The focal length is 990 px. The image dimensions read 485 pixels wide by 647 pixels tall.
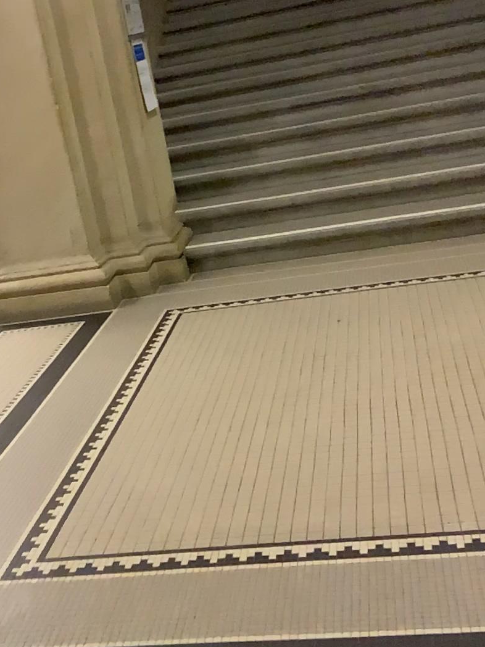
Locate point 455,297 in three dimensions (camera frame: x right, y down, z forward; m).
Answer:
(0.95, -0.12, 4.49)

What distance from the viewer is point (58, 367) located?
4.49 meters

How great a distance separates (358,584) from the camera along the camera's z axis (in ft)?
8.11

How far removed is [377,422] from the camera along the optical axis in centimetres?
335

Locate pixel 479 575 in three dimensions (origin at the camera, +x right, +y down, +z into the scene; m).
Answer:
(0.55, 0.59, 2.43)

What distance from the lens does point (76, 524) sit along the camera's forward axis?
2.99 m

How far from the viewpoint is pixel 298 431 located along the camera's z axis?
3389 millimetres

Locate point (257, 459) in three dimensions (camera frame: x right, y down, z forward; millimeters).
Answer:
(44, 437, 3239)

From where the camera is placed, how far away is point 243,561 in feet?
8.71

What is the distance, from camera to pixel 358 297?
186 inches

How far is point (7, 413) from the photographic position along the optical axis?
4017 millimetres

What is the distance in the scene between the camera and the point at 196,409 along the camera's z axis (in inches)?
148
